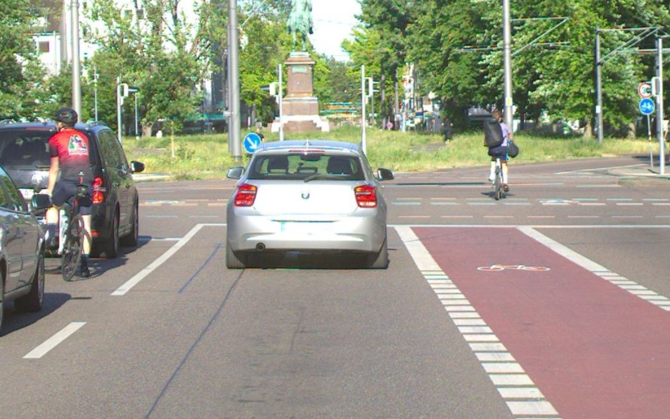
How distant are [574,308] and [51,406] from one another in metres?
7.82

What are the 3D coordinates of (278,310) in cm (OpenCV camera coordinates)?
(-48, 87, 1939)

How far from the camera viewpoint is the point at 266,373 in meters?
14.5

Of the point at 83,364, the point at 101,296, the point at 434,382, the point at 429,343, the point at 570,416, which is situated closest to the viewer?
the point at 570,416

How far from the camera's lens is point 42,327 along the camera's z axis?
17.7m

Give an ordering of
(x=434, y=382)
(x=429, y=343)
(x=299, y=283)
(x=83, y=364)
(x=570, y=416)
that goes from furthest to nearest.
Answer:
(x=299, y=283)
(x=429, y=343)
(x=83, y=364)
(x=434, y=382)
(x=570, y=416)

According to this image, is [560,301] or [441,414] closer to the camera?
[441,414]

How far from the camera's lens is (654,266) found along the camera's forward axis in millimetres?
25681

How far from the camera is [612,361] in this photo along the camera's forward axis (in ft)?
49.3

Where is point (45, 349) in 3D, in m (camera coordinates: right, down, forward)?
(-2.03, 0.98, 15.84)

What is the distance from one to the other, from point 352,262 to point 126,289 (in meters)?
4.96

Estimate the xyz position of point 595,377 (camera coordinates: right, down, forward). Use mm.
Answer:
(1626, 1046, 14042)

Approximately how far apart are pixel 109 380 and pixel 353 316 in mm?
4949

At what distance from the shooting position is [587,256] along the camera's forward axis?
2736cm

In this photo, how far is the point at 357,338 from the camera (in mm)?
16658

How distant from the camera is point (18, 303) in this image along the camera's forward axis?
55.1ft

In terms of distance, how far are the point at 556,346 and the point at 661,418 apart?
4.07 metres

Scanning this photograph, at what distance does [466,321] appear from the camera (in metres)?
18.1

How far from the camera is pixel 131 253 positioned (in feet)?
87.2

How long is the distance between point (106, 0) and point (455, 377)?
54.9 meters

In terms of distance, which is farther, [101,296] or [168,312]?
[101,296]

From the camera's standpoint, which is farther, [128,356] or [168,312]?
[168,312]

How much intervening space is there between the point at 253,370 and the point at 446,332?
3168mm
